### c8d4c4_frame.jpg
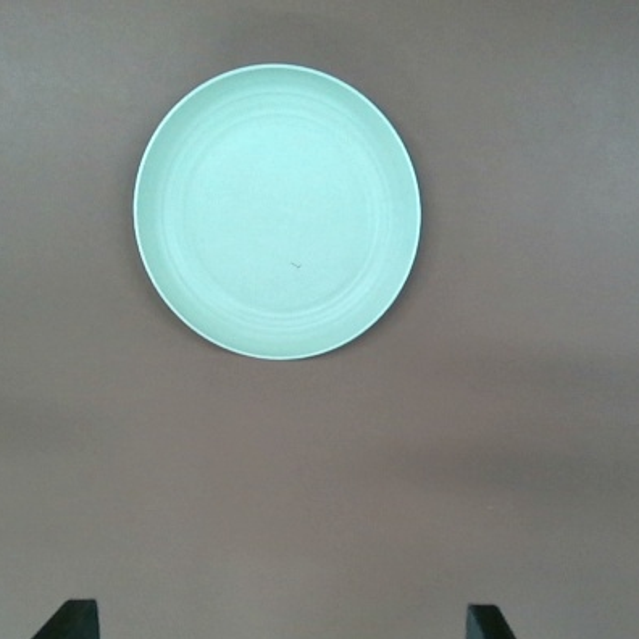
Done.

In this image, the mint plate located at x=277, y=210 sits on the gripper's left.
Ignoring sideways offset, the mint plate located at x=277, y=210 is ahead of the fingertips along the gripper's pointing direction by 0.368 m.
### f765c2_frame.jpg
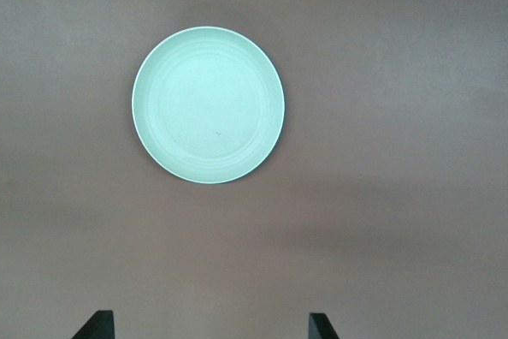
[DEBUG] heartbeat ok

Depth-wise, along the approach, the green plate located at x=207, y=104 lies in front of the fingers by 0.367 m.
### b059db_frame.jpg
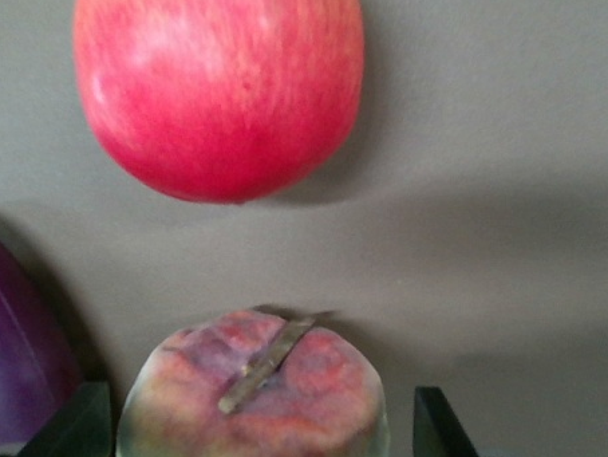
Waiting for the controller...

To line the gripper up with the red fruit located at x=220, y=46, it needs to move 0.006 m to the left.
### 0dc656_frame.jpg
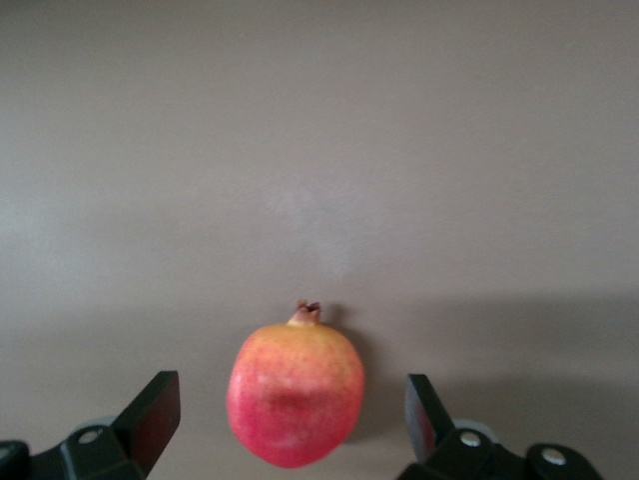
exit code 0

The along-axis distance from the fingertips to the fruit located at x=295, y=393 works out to 0.023 m.
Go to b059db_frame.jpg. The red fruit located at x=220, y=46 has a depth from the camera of 0.106 m.
